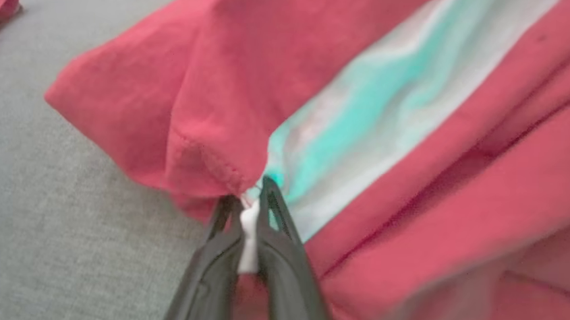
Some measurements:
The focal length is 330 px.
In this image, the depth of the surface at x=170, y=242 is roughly 4.6 inches.
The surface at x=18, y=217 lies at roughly 5.0 inches from the camera.
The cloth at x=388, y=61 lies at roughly 3.8 inches from the camera.
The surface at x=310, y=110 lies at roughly 3.9 inches from the camera.
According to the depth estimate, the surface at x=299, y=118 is 4.0 inches from the camera.
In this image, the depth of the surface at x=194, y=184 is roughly 3.9 inches.
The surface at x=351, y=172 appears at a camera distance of 3.9 inches.
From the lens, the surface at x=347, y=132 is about 3.9 inches away.
